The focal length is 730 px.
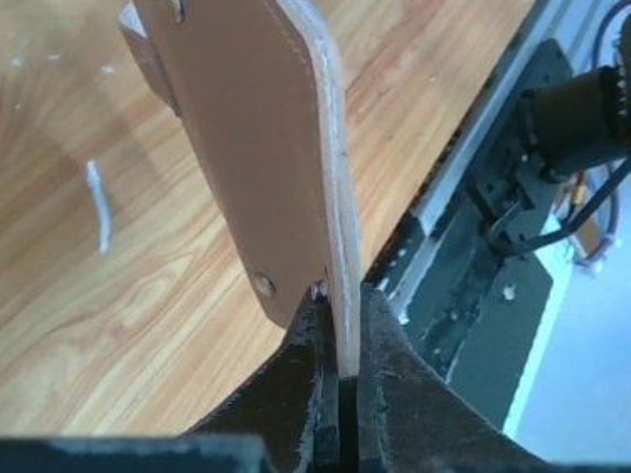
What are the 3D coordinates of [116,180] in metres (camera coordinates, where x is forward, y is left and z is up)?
(0.273, 0.073, 0.021)

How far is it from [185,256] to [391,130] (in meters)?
0.158

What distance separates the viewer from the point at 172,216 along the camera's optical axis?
0.286 m

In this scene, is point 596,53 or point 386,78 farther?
point 596,53

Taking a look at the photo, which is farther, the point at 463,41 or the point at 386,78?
the point at 463,41

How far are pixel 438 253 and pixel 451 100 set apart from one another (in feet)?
0.345

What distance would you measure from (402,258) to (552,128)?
0.161 m

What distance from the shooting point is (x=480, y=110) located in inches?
18.60

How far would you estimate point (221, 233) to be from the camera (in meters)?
0.301

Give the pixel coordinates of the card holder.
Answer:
(238, 91)

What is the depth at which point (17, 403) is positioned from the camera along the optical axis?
23.3 cm

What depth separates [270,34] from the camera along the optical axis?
113mm

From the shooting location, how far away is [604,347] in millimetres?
511

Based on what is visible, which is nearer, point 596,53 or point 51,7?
point 51,7

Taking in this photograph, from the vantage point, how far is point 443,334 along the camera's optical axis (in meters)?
0.389

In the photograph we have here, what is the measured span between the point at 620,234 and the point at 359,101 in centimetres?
30.0

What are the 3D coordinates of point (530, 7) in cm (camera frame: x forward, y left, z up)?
(55.7, -16.9, 18.0)

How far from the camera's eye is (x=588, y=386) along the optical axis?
0.483 m
